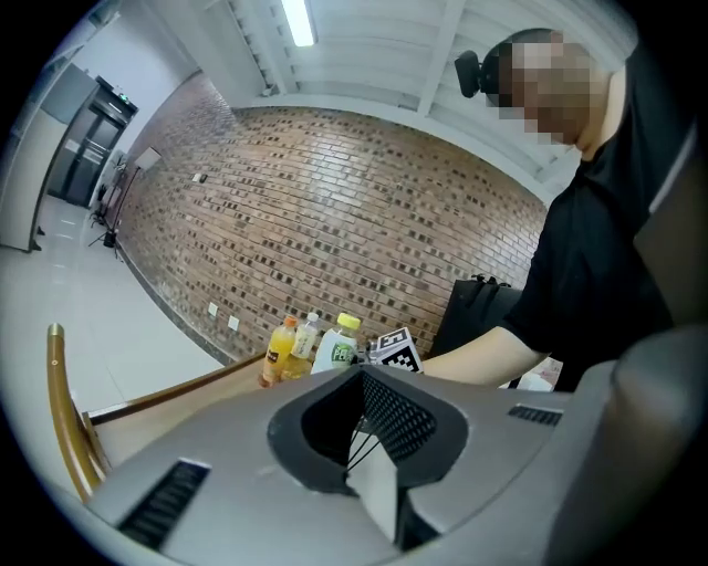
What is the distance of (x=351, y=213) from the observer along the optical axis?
114.1 centimetres

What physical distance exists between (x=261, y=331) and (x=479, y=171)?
226.0 centimetres

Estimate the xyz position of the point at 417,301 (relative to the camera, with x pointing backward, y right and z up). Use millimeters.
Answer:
(-1095, 417, -141)

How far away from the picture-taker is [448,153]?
45.38 inches

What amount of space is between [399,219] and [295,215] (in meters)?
0.763

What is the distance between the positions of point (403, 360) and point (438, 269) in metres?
1.014

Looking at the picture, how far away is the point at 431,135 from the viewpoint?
1.167 meters

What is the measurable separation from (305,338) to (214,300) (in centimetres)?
120.5

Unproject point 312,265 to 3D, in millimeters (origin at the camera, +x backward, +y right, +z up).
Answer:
(-1126, -305, 103)

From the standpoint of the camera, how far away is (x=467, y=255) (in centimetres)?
110.4

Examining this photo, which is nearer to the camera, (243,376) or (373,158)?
(243,376)

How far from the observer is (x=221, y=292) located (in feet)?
3.704

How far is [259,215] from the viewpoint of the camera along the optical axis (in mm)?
1159

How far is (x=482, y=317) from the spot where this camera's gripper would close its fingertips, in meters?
0.756

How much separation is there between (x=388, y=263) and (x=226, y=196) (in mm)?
1538

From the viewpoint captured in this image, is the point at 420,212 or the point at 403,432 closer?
the point at 403,432

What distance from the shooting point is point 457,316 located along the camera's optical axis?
0.724 m

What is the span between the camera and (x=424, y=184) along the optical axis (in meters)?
1.141

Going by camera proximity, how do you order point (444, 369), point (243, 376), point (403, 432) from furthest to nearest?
point (243, 376), point (444, 369), point (403, 432)

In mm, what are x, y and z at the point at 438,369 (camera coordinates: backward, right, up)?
(-270, 153, -166)

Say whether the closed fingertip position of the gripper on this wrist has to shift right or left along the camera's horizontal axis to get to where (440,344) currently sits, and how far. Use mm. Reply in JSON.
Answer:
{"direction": "right", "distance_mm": 407}

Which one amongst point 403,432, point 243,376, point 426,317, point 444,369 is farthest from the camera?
point 426,317

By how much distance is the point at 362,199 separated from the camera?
1.145 metres

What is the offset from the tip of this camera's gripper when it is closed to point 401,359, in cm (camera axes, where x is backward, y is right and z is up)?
(-14.0, 6.4, -7.5)

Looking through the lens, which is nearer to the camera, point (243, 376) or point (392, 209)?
point (243, 376)

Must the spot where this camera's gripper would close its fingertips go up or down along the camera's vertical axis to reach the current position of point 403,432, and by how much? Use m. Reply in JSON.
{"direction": "down", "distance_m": 0.023}

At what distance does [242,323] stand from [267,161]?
4.555 feet
